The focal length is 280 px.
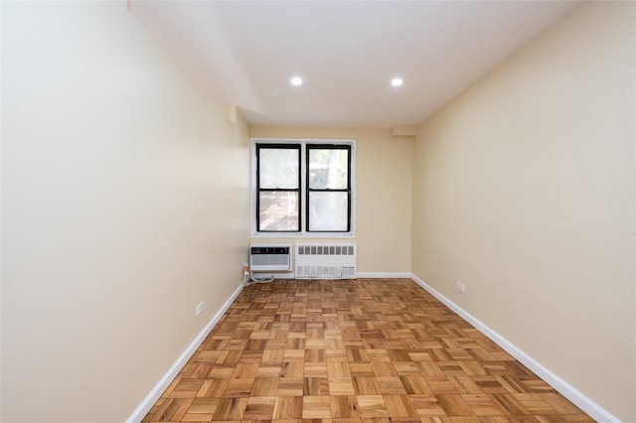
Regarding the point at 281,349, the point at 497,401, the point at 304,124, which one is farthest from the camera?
the point at 304,124

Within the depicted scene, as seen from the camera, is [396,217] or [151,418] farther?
[396,217]

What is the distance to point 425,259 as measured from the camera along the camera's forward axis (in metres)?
3.96

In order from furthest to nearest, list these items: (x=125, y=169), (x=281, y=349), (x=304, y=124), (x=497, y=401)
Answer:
(x=304, y=124) → (x=281, y=349) → (x=497, y=401) → (x=125, y=169)

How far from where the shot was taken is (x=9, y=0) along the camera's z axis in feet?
2.97

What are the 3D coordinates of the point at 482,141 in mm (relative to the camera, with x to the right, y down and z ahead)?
(1575, -671, 2641)

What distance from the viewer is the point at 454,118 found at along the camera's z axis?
124 inches

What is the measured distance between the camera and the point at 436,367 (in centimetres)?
209

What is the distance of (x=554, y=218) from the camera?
1856 mm

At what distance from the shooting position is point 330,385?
74.2 inches

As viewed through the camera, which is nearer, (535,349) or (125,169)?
(125,169)

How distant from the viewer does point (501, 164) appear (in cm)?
238

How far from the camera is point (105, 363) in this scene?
4.36 feet

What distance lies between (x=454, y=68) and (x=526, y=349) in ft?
7.76

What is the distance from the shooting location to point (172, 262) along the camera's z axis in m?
1.95

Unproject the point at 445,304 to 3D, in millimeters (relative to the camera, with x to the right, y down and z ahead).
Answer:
(1540, 1121, 3326)

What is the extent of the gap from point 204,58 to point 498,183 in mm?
2657

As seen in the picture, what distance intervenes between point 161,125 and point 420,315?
120 inches

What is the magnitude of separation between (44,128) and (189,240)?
131 centimetres

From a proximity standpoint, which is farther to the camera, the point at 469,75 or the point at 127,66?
the point at 469,75

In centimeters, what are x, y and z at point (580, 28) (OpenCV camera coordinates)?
(159, -111, 167)

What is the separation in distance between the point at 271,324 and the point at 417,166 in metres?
3.11

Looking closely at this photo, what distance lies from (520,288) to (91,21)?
312 centimetres
